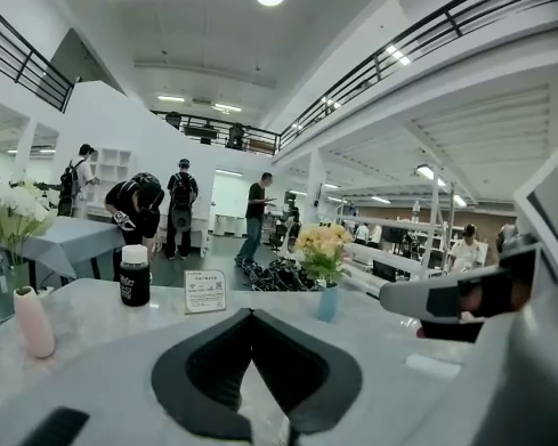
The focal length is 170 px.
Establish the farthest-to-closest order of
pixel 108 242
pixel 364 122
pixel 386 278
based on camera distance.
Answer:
pixel 386 278 > pixel 364 122 > pixel 108 242

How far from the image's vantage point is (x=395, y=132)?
236.4 centimetres

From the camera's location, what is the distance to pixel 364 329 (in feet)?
1.531

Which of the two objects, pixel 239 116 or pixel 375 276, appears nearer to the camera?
pixel 375 276

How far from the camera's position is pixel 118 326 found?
0.246 metres

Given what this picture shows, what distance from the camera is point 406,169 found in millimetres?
3696

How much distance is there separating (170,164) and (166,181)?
0.353 meters

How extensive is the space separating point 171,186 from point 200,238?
109.5 cm

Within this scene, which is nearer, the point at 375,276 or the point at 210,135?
the point at 375,276

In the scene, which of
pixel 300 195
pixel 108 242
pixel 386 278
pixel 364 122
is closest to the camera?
pixel 108 242

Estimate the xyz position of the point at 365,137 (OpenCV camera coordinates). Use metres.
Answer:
(1.413, -1.353, 2.521)

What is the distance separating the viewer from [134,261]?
13.30 inches

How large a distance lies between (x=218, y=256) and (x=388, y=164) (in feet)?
14.357

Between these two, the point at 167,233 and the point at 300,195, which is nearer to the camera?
the point at 167,233

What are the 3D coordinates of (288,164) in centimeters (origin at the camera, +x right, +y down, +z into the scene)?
(26.4, -155.7, 452.2)

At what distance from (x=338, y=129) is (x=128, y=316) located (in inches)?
126.65

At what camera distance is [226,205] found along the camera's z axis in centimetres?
520.5

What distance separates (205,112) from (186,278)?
6.290 m

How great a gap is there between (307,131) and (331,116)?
80.0 cm

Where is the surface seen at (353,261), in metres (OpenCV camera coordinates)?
(1.479, 0.759, 3.318)

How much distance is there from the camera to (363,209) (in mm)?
5529

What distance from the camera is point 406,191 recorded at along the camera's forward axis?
78.53 inches

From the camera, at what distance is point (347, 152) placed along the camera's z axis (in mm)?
3645
